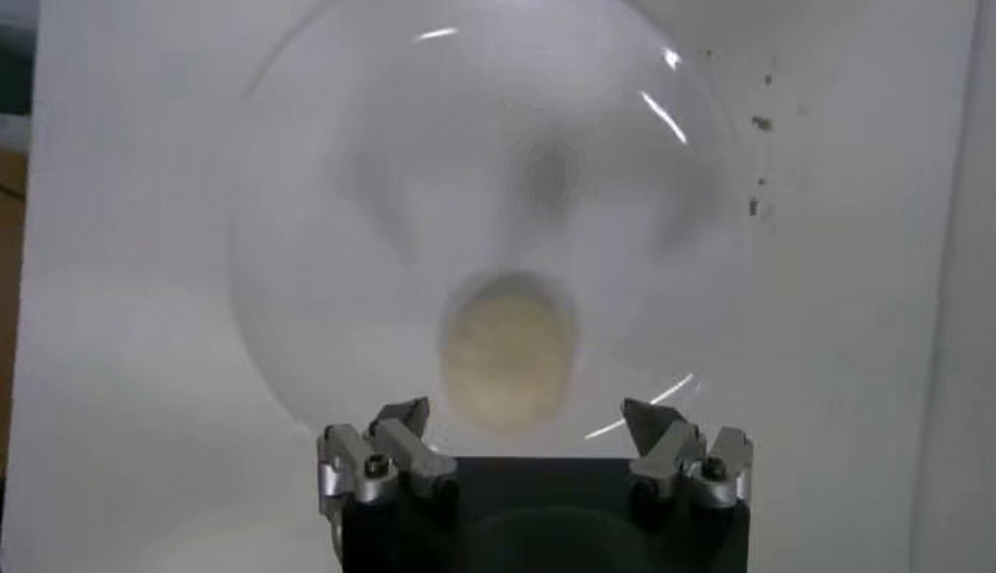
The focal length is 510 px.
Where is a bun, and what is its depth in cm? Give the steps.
Location: (506, 362)
Endpoints: (507, 295), (507, 432)
Size in the image = 432 − 295 = 137 px
Actual size ≈ 8.8 cm
Depth = focal length × actual size ÷ size in the image = 510 × 8.8 ÷ 137 = 32.8 cm
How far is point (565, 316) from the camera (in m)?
0.328
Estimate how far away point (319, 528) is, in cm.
31.8
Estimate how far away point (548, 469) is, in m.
0.156
